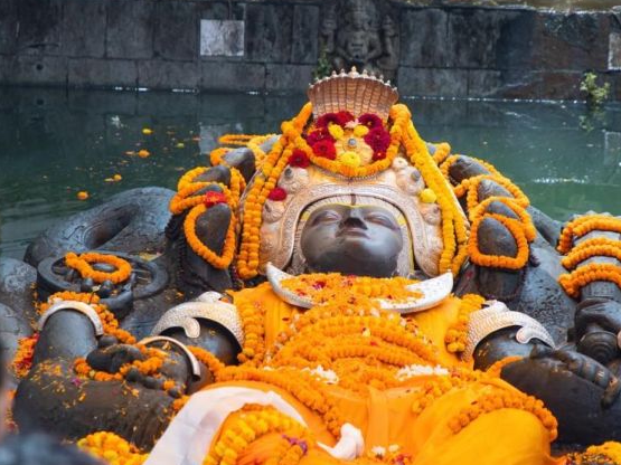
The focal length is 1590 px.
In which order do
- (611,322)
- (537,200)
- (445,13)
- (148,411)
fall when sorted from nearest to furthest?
1. (148,411)
2. (611,322)
3. (537,200)
4. (445,13)

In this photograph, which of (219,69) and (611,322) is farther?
(219,69)

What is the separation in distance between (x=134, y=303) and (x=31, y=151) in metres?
5.30

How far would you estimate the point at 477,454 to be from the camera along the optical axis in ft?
15.9

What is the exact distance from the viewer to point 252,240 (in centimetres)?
655

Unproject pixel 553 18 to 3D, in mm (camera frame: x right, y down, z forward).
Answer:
(2134, -1883, 13954)

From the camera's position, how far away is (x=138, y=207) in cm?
776

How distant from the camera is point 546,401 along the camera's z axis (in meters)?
5.10

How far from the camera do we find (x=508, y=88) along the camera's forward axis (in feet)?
46.4

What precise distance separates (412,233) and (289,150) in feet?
2.13

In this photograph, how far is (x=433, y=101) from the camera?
14081 mm

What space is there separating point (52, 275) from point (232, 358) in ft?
4.03

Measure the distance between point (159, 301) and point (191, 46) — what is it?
7.82 m

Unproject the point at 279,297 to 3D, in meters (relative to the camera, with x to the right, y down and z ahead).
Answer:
(-0.12, 0.25, 6.08)

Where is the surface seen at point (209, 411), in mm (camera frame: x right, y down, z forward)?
(-306, 546, 4842)

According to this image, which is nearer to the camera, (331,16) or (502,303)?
(502,303)

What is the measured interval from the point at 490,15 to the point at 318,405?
9.32 meters

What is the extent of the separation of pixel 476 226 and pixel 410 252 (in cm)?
29

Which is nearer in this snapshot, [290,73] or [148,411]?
[148,411]

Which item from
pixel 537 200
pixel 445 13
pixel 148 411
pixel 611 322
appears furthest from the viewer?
pixel 445 13

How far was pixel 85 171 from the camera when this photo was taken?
11019 millimetres

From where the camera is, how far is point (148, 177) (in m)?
10.8

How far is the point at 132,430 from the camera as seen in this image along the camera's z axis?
518 cm
